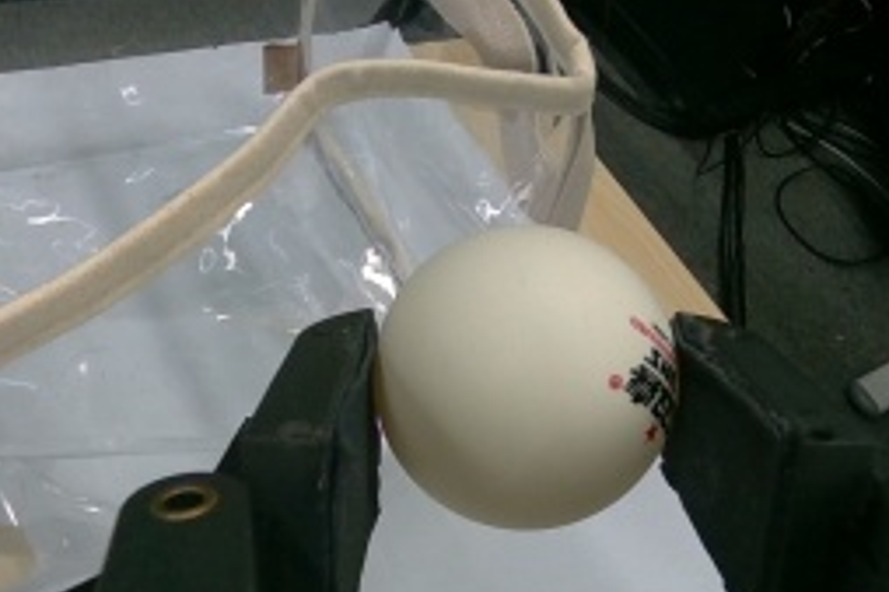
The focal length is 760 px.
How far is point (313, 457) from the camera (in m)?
0.069
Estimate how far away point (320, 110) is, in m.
0.166
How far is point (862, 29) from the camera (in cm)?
167.9
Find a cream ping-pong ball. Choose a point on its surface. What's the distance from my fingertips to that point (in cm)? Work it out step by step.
Where the fingertips would meet: pixel (520, 373), depth ≈ 11.2 cm
Cream ping-pong ball: pixel (526, 380), depth ≈ 8.1 cm
Forward = object depth − fingertip depth = 8.1 − 11.2 = -3.1 cm
Right of the fingertips ≈ -0.2 cm
Down from the fingertips ≈ -0.1 cm
Total distance = √(forward² + right² + down²) = √((-3.1)² + (-0.2)² + (-0.1)²) = 3.1 cm
